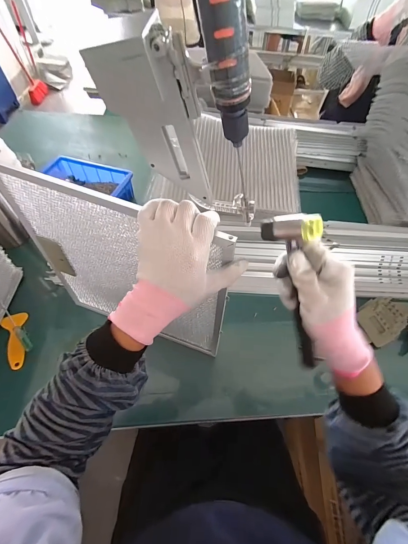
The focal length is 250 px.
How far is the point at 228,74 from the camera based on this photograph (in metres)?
0.229

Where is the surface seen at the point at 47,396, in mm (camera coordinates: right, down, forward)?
(-165, 136, 276)

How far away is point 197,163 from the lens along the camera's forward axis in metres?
0.311

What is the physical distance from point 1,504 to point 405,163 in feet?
3.118

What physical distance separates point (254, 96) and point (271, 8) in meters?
1.690

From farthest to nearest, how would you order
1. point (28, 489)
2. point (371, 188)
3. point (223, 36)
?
point (371, 188)
point (28, 489)
point (223, 36)

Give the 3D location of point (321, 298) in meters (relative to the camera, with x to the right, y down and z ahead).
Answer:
(0.117, 0.028, 0.240)

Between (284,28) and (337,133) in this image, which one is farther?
(284,28)

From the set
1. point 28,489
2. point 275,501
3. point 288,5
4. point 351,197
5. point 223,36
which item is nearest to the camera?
point 223,36

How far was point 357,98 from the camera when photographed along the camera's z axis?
112.6cm

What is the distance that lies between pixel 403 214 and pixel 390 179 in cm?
11.6

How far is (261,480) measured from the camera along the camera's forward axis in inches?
20.92

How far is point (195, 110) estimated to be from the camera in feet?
0.880

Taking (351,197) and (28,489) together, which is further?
(351,197)

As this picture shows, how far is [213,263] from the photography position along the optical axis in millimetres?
303

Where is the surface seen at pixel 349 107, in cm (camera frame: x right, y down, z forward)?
(68.0, -74.5, 118.8)

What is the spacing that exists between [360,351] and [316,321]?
58 mm

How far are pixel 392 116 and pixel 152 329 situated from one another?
0.904m

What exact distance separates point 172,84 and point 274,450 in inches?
28.48

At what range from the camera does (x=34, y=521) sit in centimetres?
21.2

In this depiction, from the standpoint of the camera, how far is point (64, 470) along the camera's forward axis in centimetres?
26.1

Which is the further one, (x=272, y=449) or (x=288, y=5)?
(x=288, y=5)
